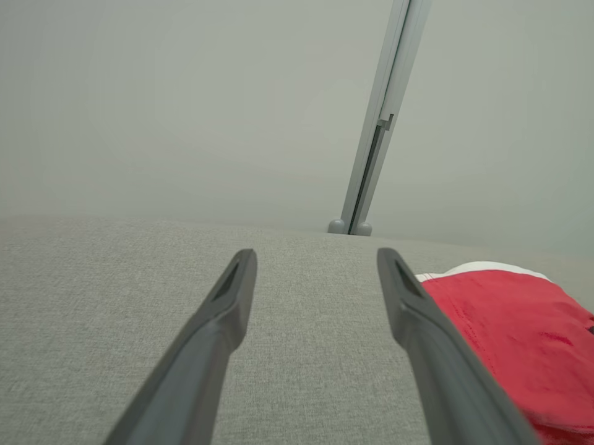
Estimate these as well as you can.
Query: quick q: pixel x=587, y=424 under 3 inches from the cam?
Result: nope
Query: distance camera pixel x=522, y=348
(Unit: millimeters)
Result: It's roughly 192 millimeters from the lens.
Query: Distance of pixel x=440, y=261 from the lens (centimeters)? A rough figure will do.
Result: It's roughly 39 centimeters from the lens.
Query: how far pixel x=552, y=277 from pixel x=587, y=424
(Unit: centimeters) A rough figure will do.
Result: Just about 30 centimeters.
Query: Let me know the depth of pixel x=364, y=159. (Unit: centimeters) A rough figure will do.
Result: I'd estimate 70 centimeters.
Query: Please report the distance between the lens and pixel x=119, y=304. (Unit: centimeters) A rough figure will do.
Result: That's 25 centimeters.
